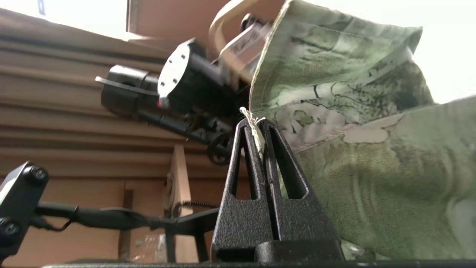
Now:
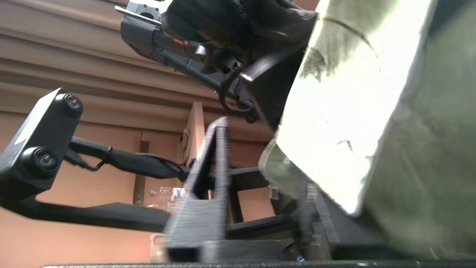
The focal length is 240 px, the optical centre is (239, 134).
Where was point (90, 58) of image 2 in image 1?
[71, 114]
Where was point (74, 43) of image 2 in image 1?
[55, 102]
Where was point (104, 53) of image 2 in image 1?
[85, 108]
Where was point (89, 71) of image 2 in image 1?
[71, 127]
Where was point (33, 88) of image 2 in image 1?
[13, 149]
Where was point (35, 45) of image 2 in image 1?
[15, 108]
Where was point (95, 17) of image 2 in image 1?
[75, 77]
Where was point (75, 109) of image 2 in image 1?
[40, 179]
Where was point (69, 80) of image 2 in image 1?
[51, 138]
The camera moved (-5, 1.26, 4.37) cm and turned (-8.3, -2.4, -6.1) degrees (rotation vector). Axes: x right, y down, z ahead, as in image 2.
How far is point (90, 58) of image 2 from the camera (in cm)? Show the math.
Same point in image 1: (71, 114)
Lens distortion: small
With the camera's turn undone = (71, 114) rotated by (8.3, 2.4, 6.1) degrees = (86, 62)
Parallax in x = 86 − 90 = -4 px, too small to triangulate
Depth by eye ≈ 127.7 cm
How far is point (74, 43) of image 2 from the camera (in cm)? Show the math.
Same point in image 1: (55, 102)
Lens distortion: small
With the camera's turn undone = (55, 102) rotated by (8.3, 2.4, 6.1) degrees = (71, 48)
Parallax in y = 48 − 43 = 5 px, too small to triangulate
Depth by eye ≈ 120.6 cm
